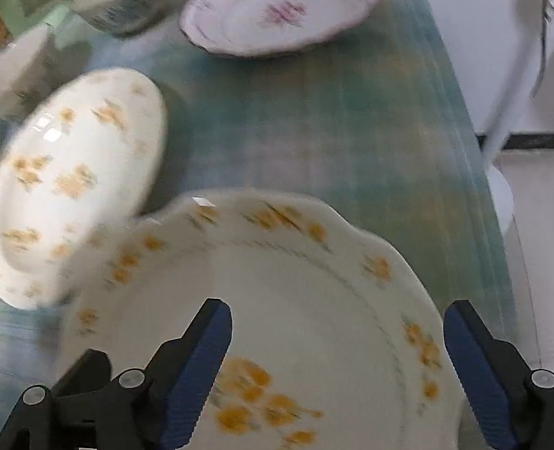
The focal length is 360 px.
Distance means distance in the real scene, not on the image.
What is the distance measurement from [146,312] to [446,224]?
0.178m

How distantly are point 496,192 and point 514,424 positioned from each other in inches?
38.90

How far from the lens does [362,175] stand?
0.215m

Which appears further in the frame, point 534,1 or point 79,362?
point 534,1

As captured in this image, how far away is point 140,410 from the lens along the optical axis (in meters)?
0.072

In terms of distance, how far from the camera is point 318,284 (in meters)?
0.186

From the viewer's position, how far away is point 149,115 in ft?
0.766

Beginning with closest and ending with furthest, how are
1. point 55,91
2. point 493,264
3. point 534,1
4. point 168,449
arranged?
1. point 168,449
2. point 493,264
3. point 55,91
4. point 534,1

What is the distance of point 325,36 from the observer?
9.16 inches

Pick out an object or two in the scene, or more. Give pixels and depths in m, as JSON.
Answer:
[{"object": "round yellow-flowered plate", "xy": [73, 173], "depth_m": 0.271}, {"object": "pink-flowered plate", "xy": [279, 6], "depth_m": 0.303}]

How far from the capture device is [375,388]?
16.1 cm

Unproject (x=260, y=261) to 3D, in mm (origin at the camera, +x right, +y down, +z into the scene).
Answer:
(-9, 20, 197)

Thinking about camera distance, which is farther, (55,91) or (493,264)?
(55,91)

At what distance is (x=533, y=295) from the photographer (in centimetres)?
76.8

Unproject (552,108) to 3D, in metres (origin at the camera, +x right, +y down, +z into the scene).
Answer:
(0.739, -0.320, 0.745)

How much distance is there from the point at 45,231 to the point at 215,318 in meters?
0.227

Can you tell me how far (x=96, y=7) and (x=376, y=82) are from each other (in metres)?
0.281

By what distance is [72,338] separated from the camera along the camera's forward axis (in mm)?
175
